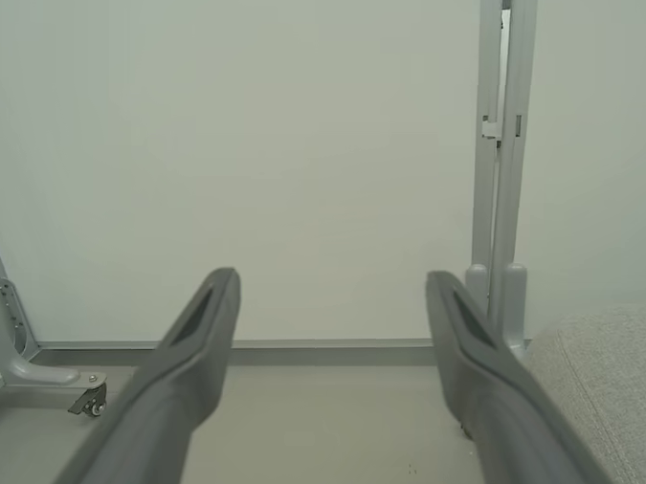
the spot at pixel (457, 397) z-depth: 8.8cm.
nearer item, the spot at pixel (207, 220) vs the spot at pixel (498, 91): The spot at pixel (498, 91).
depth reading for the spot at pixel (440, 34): 72.2cm.
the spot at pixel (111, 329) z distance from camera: 99.3cm.
